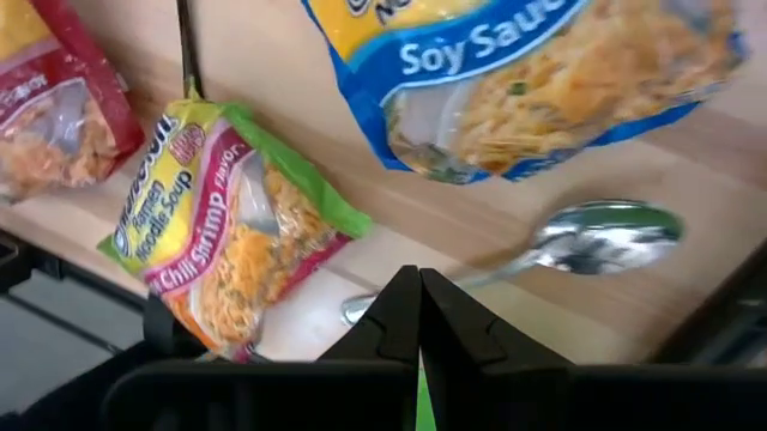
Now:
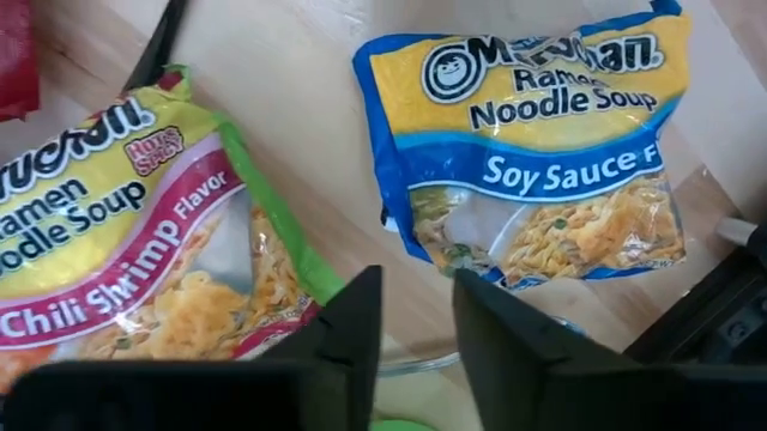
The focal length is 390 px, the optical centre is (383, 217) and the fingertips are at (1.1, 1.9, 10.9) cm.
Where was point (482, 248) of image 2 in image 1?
[432, 142]
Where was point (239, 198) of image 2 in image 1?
[252, 161]
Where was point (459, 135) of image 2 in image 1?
[379, 39]
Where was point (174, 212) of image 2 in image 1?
[215, 185]
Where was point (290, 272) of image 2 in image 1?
[309, 210]
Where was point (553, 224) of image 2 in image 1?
[509, 92]
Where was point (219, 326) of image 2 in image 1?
[263, 261]
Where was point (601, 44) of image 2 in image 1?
out of view
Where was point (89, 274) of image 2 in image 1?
[186, 240]
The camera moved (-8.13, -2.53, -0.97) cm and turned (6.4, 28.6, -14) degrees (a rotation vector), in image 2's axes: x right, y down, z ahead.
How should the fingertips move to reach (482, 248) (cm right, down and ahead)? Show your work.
In image 1: (432, 142)
Lens distortion: small
With the camera's turn undone = (432, 142) rotated by (-6.4, -28.6, 14) degrees = (245, 174)
Disparity in x = 245 - 482 = -237 px
Pixels from centre = 245 - 383 = -138 px
Depth = (focal length * move right - pixels from centre * move ahead) / disparity = (390 * (-8.13) - (-138) * (-0.97)) / (-237) = (-3170.7 - 133.86) / (-237) = -3304.56 / (-237) = 13.9 cm
Right of the camera = (x - centre x) * depth / focal length = (482 - 383) * 13.9 / 390 = 3.5 cm
Down from the camera = (y - centre y) * depth / focal length = (248 - 217) * 13.9 / 390 = 1.1 cm
Offset = (right, down, depth) - fingertips = (3.5, 1.1, 13.9) - (1.1, 1.9, 10.9) = (2.4, -0.8, 3.0) cm
Is that point where the fingertips would close? no
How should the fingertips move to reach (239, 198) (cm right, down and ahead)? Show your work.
In image 1: (252, 161)
Lens distortion: small
With the camera's turn undone = (252, 161) rotated by (-6.4, -28.6, 14) degrees = (-7, 123)
Disparity in x = -7 - 239 = -246 px
Pixels from centre = -7 - 383 = -390 px
Depth = (focal length * move right - pixels from centre * move ahead) / disparity = (390 * (-8.13) - (-390) * (-0.97)) / (-246) = (-3170.7 - 378.3) / (-246) = -3549 / (-246) = 14.4 cm
Right of the camera = (x - centre x) * depth / focal length = (239 - 383) * 14.4 / 390 = -5.3 cm
Down from the camera = (y - centre y) * depth / focal length = (198 - 217) * 14.4 / 390 = -0.7 cm
Offset = (right, down, depth) - fingertips = (-5.3, -0.7, 14.4) - (1.1, 1.9, 10.9) = (-6.4, -2.6, 3.5) cm
Is that point where the fingertips would close? no
